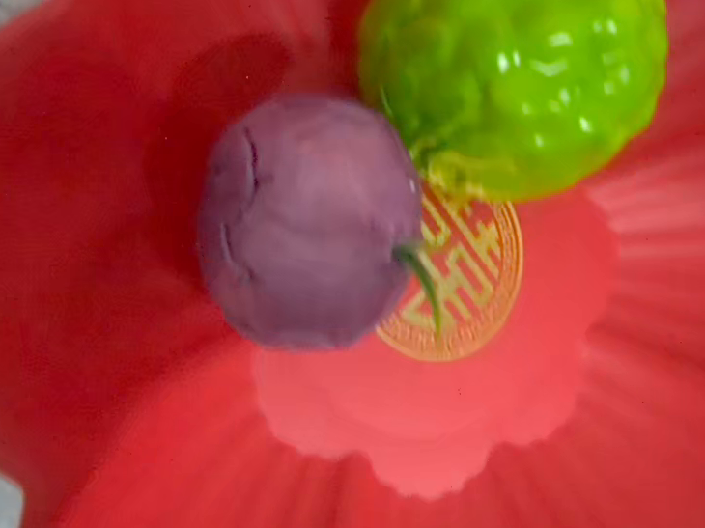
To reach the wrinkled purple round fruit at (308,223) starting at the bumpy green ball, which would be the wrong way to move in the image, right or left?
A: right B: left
A
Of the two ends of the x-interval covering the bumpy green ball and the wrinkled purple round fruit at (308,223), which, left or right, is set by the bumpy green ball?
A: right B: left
A
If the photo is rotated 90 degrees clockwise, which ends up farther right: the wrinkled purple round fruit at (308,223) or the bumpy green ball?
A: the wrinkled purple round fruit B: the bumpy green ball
B
